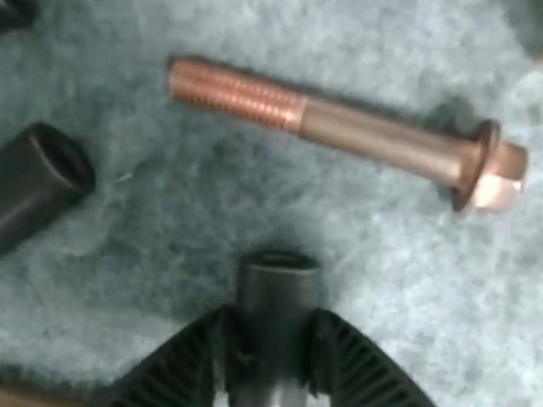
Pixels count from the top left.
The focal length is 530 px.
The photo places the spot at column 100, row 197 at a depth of 119 mm.
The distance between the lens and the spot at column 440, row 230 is 114 mm.
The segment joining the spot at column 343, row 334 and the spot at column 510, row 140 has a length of 54 mm.
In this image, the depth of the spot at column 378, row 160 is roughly 109 mm.
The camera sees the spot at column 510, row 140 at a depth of 112 mm.
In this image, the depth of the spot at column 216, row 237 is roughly 118 mm.
